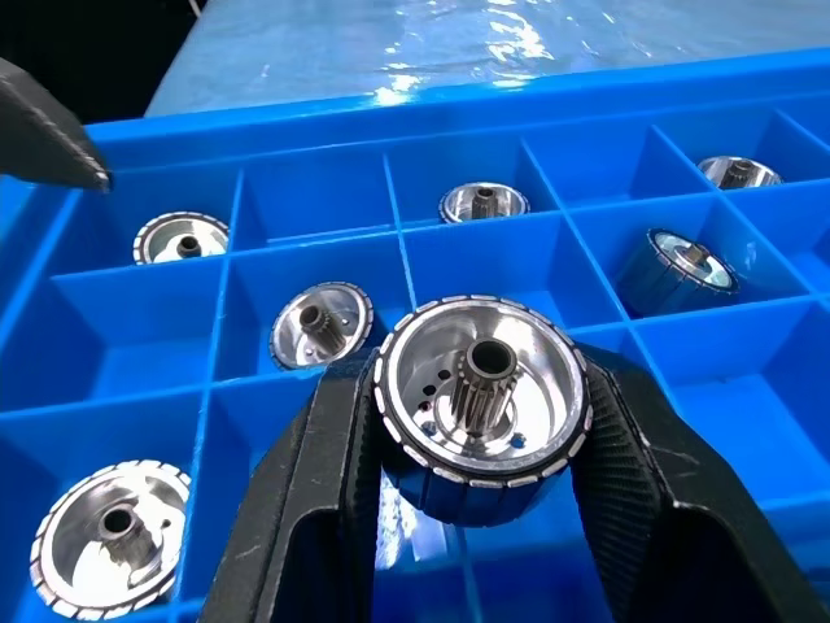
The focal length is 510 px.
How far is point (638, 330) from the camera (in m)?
0.14
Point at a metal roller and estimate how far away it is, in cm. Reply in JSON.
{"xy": [480, 390], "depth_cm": 7.6}
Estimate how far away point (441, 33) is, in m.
0.42
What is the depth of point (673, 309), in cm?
16.0
